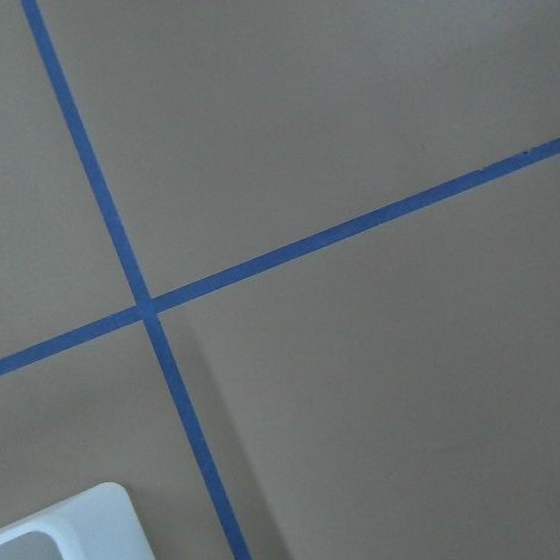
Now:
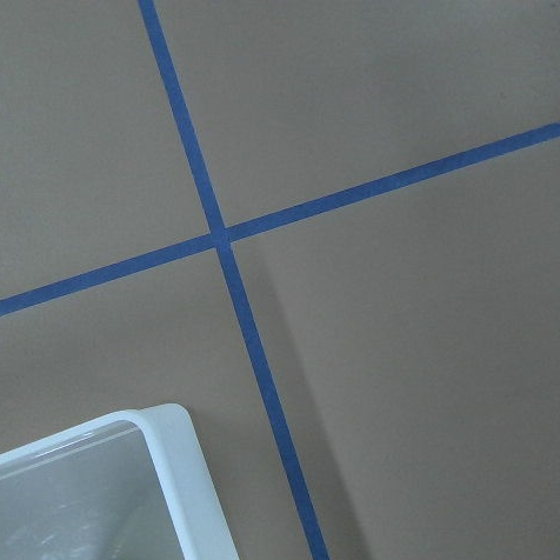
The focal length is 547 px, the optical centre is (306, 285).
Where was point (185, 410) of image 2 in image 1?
[122, 487]
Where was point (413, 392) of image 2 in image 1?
[351, 453]
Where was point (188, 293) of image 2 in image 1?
[118, 368]
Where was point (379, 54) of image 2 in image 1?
[296, 111]
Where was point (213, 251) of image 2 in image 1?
[140, 323]
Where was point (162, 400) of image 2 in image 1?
[98, 479]
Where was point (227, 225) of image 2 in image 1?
[153, 296]
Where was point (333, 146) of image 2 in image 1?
[256, 208]
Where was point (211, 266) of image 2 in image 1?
[139, 339]
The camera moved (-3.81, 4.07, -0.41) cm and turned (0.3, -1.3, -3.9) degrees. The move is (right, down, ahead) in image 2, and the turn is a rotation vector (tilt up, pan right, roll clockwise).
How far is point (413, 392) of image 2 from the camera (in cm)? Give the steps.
Match in image 1: (351, 453)
Lens distortion: small
Corrected for the turn = (351, 453) rotated by (-0.3, 1.3, 3.9) degrees = (352, 460)
Parallax in y = 460 - 392 = 68 px
Pixels from centre = 460 - 285 = 175 px
Depth = (focal length * move down - pixels from centre * move ahead) / parallax = (547 * 4.07 - 175 * (-0.41)) / 68 = (2226.29 - (-71.75)) / 68 = 2298.04 / 68 = 33.8 cm
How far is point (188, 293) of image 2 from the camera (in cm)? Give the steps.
Match in image 1: (118, 368)
Lens distortion: small
Corrected for the turn = (118, 368) rotated by (-0.3, 1.3, 3.9) degrees = (126, 358)
Parallax in y = 358 - 293 = 65 px
Pixels from centre = 358 - 285 = 73 px
Depth = (focal length * move down - pixels from centre * move ahead) / parallax = (547 * 4.07 - 73 * (-0.41)) / 65 = (2226.29 - (-29.93)) / 65 = 2256.22 / 65 = 34.7 cm
